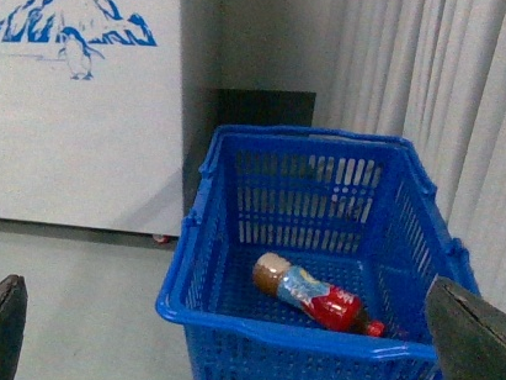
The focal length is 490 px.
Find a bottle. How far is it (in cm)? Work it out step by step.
Pixel: (336, 309)
Edge pixels: (254, 266), (382, 333)
Apparent size = sqrt((382 - 254)^2 + (333 - 266)^2) = 144 px
True size ≈ 21.0 cm
Distance from the camera = focal length * true size / apparent size = 490 * 21.0 / 144 = 71.5 cm
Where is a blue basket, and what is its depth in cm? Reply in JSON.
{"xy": [339, 202], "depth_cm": 82.4}
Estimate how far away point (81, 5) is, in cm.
69.3
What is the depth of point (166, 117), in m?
0.770
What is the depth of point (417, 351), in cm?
43.7
